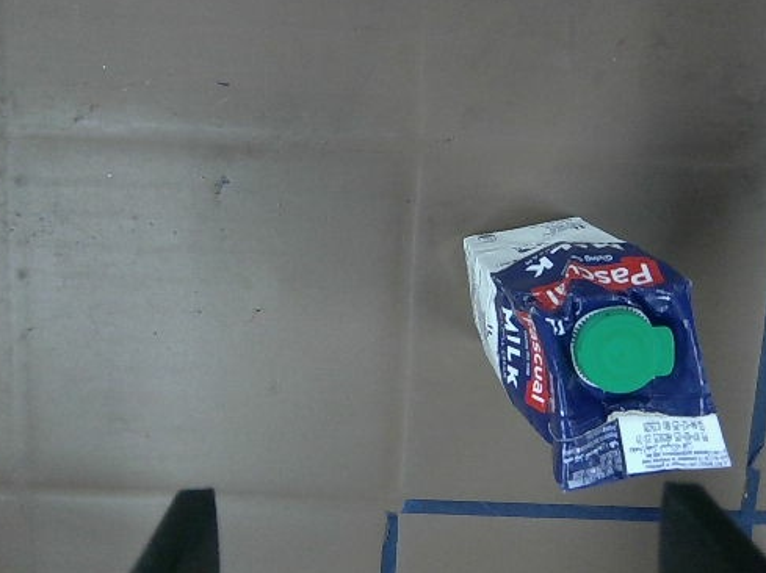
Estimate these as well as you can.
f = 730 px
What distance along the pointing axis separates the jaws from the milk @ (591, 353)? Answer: 11.4 cm.
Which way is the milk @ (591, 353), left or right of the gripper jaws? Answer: Right.
